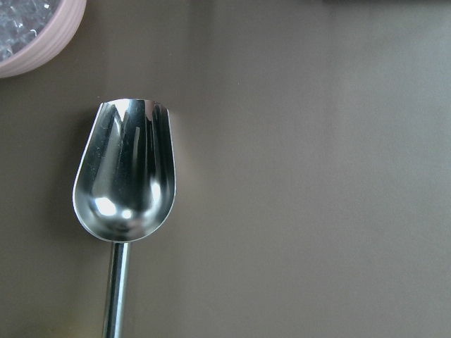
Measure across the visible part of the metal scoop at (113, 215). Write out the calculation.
True size ~ 8.6 cm
Opposite edges: (72, 203), (157, 228)
Size in pixels = sqrt((157 - 72)**2 + (228 - 203)**2) = 89 px
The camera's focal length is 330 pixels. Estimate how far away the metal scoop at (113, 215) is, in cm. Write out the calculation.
Depth = focal length * true size / size in pixels = 330 * 8.6 / 89 = 31.9 cm
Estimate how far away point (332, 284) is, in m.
0.358
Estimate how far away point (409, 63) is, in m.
0.354
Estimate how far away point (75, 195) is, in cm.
31.7
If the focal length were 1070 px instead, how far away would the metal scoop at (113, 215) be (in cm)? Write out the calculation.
Depth = focal length * true size / size in pixels = 1070 * 8.6 / 89 = 103.4 cm
